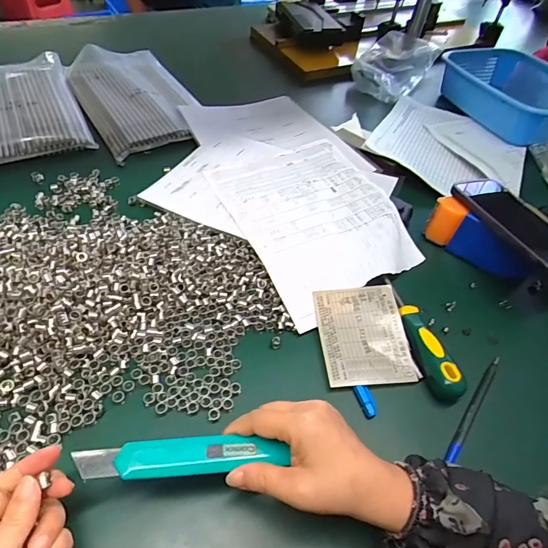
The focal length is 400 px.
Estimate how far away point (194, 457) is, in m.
0.277
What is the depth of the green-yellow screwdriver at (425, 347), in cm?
41.2
